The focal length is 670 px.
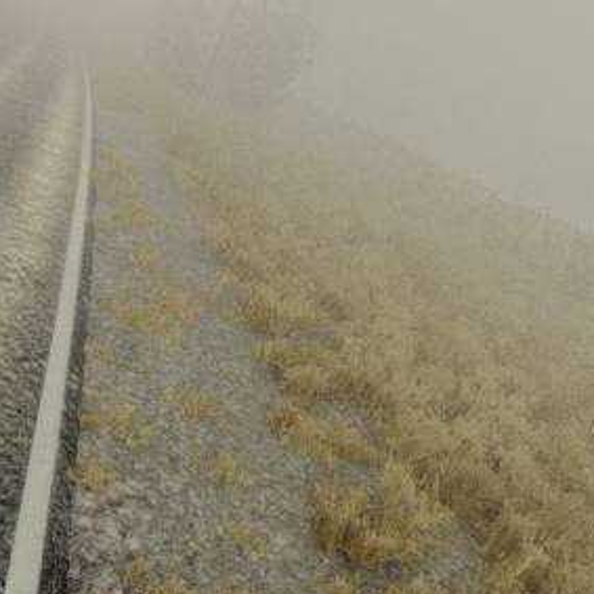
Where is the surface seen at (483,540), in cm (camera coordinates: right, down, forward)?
(159, 201, 641)

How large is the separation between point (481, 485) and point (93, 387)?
3.49m

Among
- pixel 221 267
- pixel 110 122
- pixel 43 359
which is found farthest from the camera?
pixel 110 122

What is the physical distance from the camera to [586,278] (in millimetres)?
17799

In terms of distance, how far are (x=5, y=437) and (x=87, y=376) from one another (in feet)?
4.33

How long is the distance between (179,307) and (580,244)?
536 inches

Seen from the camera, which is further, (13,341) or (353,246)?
(353,246)

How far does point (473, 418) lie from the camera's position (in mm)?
8019

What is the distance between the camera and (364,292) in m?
11.4

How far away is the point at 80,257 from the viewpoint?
8.17 meters

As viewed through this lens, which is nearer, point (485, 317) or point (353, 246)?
point (485, 317)

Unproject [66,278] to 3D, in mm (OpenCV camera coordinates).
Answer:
(-2567, -255, 7422)

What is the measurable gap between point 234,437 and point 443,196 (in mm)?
19293

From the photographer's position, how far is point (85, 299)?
729 cm

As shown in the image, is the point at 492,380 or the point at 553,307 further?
the point at 553,307

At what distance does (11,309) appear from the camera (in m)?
6.27

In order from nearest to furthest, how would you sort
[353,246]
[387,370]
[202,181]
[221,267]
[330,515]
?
[330,515]
[387,370]
[221,267]
[353,246]
[202,181]

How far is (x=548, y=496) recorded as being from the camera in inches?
255

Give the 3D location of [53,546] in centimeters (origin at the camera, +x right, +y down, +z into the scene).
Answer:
(-141, 138, 415)

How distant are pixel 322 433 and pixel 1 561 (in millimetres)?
3325

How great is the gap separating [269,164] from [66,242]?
11.9 meters

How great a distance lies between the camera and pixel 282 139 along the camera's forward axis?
88.4 ft

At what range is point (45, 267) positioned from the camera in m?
7.42
